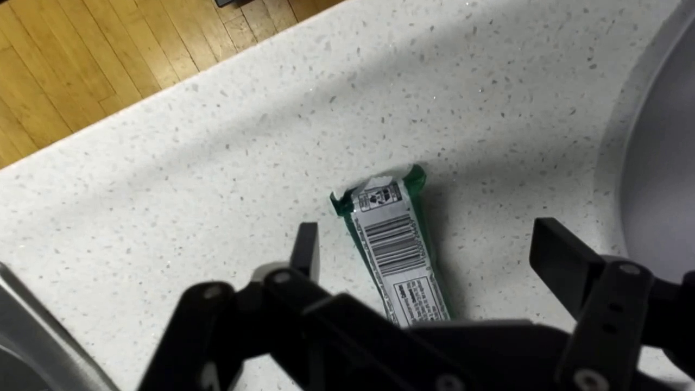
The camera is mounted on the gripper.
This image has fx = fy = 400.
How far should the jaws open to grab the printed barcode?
26 mm
